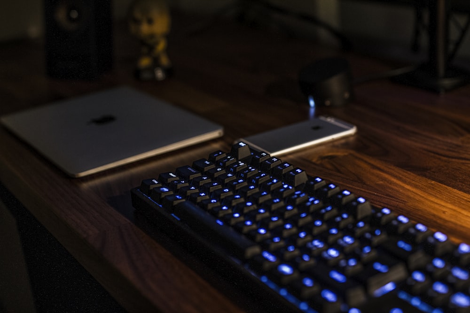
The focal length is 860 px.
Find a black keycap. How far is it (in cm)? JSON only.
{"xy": [216, 231], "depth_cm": 85.5}
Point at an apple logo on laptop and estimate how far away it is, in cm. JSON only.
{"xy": [102, 119], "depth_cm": 120.1}
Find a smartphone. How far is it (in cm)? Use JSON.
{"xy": [300, 135], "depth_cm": 111.4}
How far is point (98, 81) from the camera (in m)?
1.415
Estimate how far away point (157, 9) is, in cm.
138.3
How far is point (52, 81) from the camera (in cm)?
142.3
